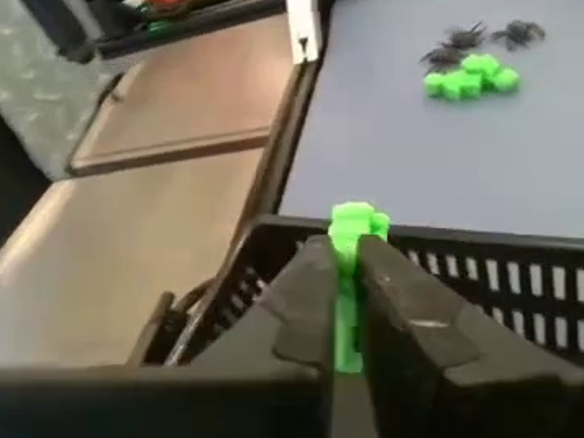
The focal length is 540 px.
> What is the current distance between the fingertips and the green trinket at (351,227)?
About 8 mm from the green trinket at (351,227).
